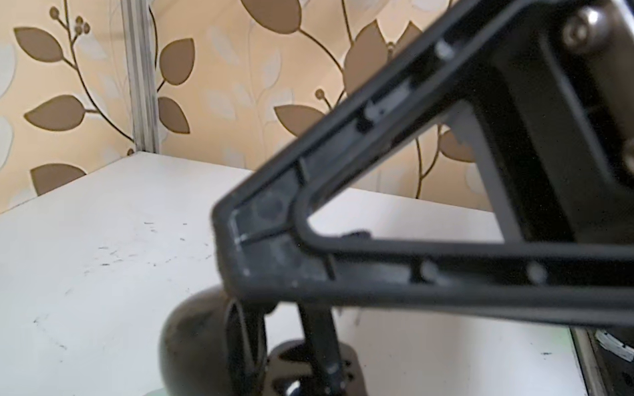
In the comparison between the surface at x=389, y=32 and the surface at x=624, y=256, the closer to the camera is the surface at x=624, y=256.
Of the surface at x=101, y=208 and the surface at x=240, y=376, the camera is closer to the surface at x=240, y=376.
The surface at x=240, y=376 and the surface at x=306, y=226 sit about 3.1 centimetres from each other.
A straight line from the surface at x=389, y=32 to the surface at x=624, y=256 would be 68.5 centimetres long.
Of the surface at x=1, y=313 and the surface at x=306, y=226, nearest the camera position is the surface at x=306, y=226.
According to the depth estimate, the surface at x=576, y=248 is 6.5 centimetres from the camera.
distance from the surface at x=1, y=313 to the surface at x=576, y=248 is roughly 50.8 centimetres
